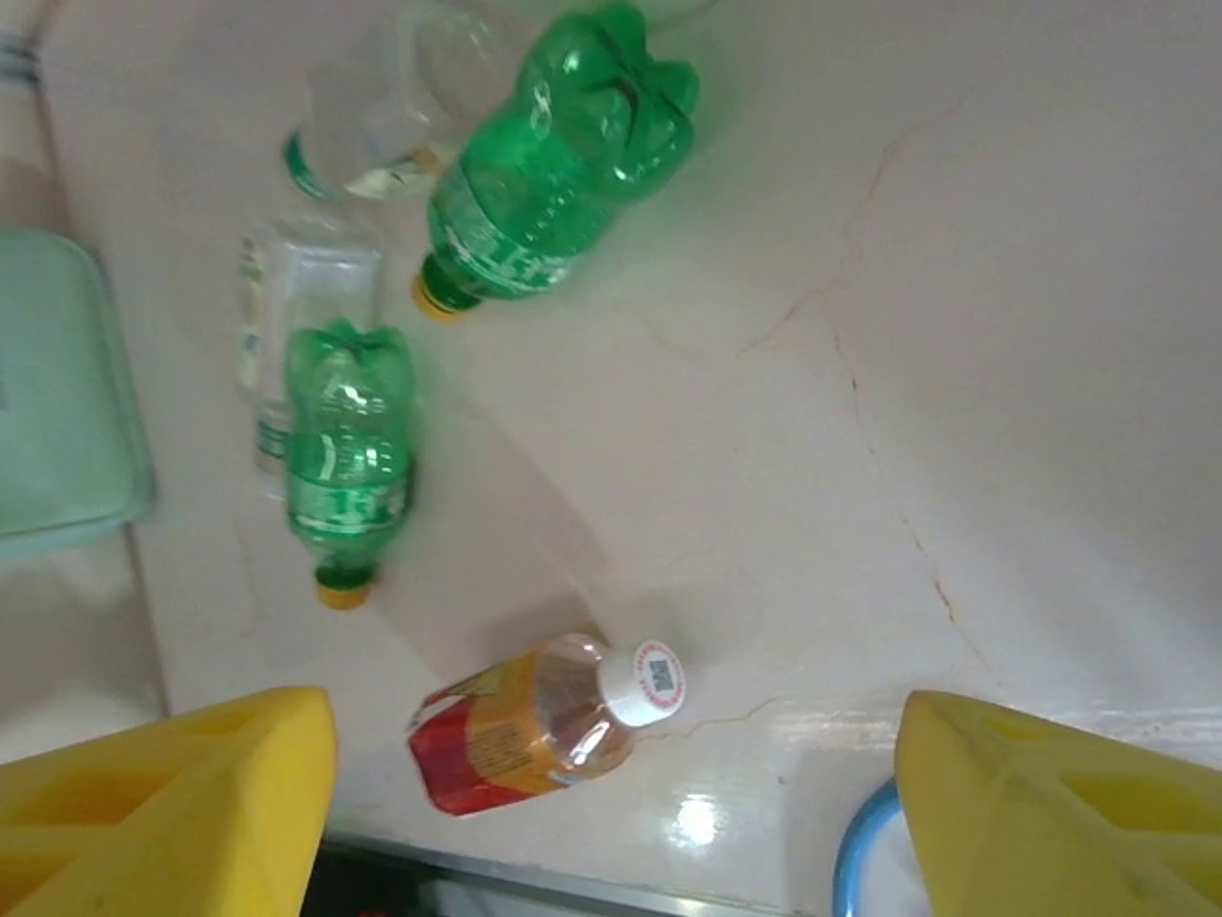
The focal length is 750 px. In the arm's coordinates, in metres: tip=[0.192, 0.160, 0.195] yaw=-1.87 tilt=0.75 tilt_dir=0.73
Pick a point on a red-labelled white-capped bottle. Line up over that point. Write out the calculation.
Red-labelled white-capped bottle: pixel (535, 723)
Going straight down, the gripper lands at: (974, 517)
Offset right in the picture ≈ -0.139 m
Offset up in the picture ≈ -0.089 m
Picture right, in the arm's axes = (cos(yaw), sin(yaw)) = (cos(-1.87), sin(-1.87)) = (-0.295, -0.956)
Picture up, in the arm's axes = (-sin(yaw), cos(yaw)) = (0.956, -0.295)
Move = offset right × picture right + offset up × picture up = -0.139 × (-0.295, -0.956) + (-0.089) × (0.956, -0.295) = (-0.044, 0.159) m
New position = tip + move = (0.192, 0.160) + (-0.044, 0.159) = (0.148, 0.319) m
Distance to move = √((-0.044)² + 0.159²) = 0.165 m
Lined up before the move (within 0.02 m)? 0.165 ≥ 0.02, so no
